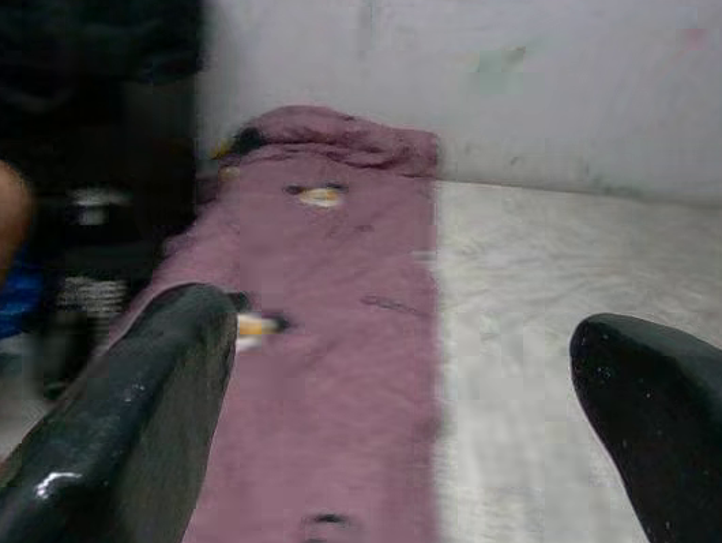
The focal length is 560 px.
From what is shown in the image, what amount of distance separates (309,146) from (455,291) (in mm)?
583

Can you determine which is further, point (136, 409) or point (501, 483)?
point (501, 483)

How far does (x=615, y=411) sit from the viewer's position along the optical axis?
8.8 centimetres

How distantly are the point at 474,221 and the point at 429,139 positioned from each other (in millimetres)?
239

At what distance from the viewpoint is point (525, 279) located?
3.155 feet

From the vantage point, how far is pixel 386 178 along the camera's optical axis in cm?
124.9

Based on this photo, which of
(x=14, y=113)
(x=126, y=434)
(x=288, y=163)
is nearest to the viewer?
(x=126, y=434)

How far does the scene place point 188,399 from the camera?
0.255 feet

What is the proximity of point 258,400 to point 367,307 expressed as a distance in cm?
23.5

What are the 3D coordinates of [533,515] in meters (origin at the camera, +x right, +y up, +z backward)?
(0.170, -0.241, -0.534)

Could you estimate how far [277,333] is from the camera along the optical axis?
0.741 m

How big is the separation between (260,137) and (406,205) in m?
0.412

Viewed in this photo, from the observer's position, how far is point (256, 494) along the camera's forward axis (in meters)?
0.512

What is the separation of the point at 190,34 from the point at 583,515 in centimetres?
96.0

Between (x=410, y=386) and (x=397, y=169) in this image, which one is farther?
(x=397, y=169)

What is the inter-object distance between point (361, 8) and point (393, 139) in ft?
0.960

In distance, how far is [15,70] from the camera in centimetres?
92.6

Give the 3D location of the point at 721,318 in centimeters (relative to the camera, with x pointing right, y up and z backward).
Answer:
(59.5, -7.8, -89.5)

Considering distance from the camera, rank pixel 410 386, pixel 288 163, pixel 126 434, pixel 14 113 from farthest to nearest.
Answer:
pixel 288 163
pixel 14 113
pixel 410 386
pixel 126 434

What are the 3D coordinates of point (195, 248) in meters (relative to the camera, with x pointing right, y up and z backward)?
(-0.273, 0.037, -0.920)

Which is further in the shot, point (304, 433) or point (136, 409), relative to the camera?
point (304, 433)

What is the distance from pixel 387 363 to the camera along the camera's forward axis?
2.287 feet

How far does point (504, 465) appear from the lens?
58.7cm
